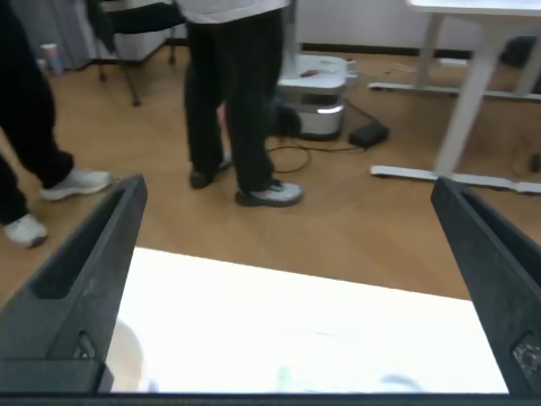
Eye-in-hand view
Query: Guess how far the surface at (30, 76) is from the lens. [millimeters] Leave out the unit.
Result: 1217
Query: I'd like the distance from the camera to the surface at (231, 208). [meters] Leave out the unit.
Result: 1.478
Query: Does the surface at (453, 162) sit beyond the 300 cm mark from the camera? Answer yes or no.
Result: No
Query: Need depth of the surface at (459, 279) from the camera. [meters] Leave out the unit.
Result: 1.213
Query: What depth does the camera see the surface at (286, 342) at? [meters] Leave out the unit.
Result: 0.296
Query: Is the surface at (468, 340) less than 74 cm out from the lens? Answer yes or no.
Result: Yes
